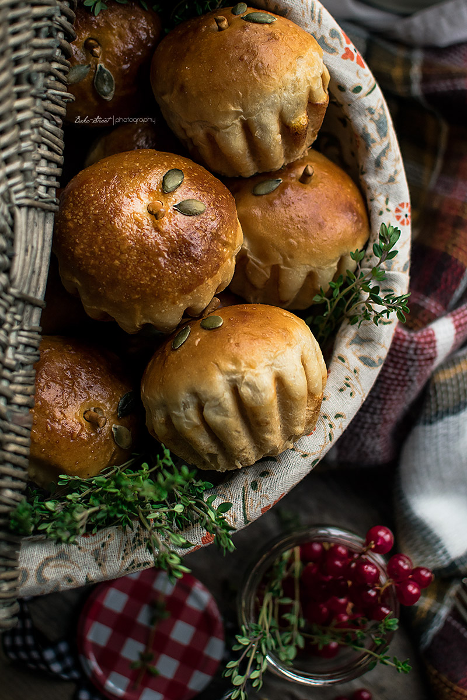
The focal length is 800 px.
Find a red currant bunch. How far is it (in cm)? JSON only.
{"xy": [354, 584], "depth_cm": 39.5}
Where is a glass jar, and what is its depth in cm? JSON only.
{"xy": [310, 662], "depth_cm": 41.7}
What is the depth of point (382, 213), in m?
0.35
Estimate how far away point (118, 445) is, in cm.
32.3
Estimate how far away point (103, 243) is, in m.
0.29
